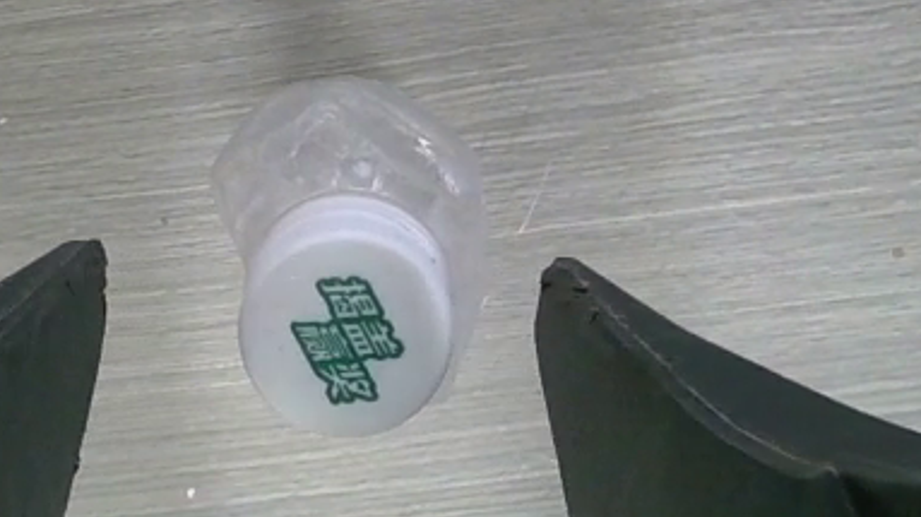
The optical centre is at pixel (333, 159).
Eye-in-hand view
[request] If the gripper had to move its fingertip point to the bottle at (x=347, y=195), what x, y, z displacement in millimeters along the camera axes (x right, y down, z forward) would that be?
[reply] (5, -13, -18)
